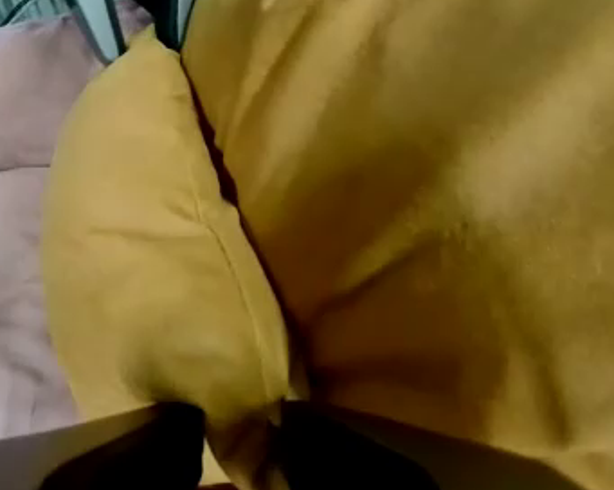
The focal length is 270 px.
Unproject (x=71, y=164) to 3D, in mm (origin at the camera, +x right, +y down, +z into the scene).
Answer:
(-120, -46, 107)

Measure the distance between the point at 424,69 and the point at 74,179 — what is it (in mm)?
155

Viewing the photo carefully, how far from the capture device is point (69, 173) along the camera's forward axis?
10.6 centimetres

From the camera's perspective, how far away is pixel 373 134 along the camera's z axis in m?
0.08

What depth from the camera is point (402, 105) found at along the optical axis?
3.02 inches

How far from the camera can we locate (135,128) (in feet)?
0.37

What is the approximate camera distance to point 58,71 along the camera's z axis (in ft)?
0.60

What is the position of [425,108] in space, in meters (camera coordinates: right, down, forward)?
(0.036, -0.040, 0.078)

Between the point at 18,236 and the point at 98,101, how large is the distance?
0.764 ft

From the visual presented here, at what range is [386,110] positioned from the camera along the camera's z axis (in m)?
0.08

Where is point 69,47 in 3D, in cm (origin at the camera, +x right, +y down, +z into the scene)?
(-22.2, -21.2, 17.7)

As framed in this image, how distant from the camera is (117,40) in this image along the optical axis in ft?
0.48

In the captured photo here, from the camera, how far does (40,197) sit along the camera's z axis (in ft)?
0.72

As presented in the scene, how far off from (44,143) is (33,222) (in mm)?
95

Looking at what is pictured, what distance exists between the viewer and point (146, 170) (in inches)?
4.25
